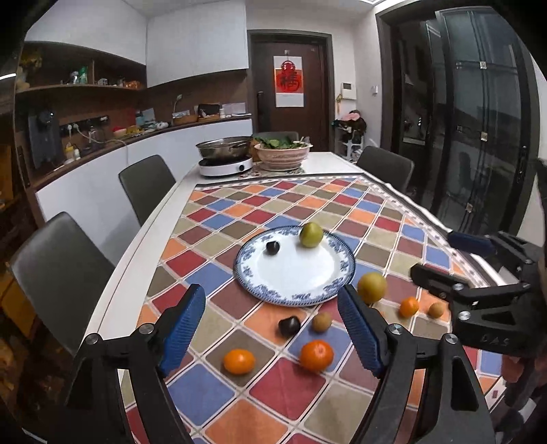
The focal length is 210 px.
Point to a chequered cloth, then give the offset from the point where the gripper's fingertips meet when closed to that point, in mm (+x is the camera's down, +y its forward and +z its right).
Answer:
(308,205), offset (-113, 465, 106)

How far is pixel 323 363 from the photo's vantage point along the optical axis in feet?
0.65

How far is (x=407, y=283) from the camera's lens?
0.32m

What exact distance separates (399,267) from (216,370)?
0.37 meters

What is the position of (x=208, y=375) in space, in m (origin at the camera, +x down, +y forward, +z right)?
(0.179, 0.209, -0.078)

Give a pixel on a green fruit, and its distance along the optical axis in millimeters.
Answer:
(311, 235), 400 millimeters

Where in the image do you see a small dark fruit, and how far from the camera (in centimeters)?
(272, 247), 40.2 centimeters

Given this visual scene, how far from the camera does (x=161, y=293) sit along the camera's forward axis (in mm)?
329

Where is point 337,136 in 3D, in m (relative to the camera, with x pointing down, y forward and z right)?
(-1.125, 2.202, 0.773)

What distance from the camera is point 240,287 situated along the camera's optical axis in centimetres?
34.4

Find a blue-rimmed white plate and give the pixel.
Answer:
(294, 297)

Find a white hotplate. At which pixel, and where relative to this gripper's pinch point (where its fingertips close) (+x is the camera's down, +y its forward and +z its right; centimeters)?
[226, 160], offset (-34.2, 72.1, -19.4)

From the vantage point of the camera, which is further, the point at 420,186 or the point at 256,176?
the point at 420,186

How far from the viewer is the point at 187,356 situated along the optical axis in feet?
0.76

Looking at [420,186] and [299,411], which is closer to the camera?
[299,411]

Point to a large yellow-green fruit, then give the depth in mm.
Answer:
(372, 288), 273 mm

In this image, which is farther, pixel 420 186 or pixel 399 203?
pixel 420 186

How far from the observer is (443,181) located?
1.14 meters

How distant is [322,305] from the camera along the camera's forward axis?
30.1 centimetres

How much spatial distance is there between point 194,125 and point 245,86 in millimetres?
703

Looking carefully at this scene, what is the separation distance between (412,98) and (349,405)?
291.5 centimetres

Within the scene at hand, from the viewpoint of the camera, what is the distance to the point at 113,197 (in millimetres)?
963

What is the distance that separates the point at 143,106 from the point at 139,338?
2591 mm
